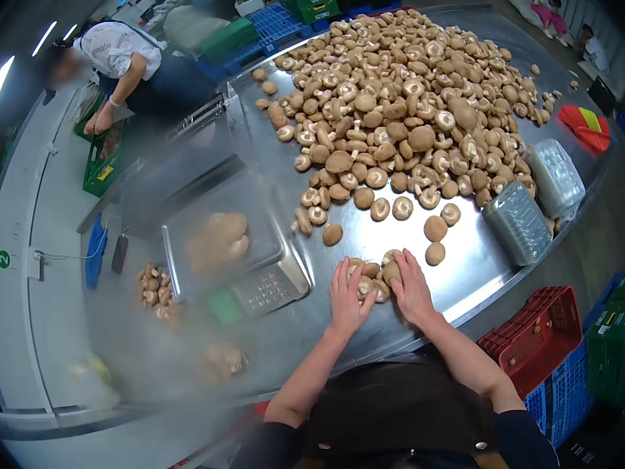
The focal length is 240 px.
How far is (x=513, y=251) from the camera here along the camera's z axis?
42.8 cm

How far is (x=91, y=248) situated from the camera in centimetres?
87.6

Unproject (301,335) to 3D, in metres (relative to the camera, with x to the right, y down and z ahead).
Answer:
(-0.027, 0.252, 0.564)

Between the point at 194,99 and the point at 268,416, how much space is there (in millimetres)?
1123

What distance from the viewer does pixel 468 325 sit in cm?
109.0

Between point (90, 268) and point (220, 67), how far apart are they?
2.172 metres

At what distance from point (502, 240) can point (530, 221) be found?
92mm

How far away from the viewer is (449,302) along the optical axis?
1.607 feet

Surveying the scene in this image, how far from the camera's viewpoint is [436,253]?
492 millimetres

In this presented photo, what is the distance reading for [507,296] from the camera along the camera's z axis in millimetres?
1155

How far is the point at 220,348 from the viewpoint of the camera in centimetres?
60.7

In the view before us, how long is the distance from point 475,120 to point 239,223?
61.3 centimetres

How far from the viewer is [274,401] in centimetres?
35.4

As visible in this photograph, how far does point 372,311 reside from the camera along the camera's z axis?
532mm

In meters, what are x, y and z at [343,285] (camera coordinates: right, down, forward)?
(0.066, 0.110, 0.507)

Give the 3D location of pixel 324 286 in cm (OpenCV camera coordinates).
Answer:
(3.0, 12.7, 58.1)
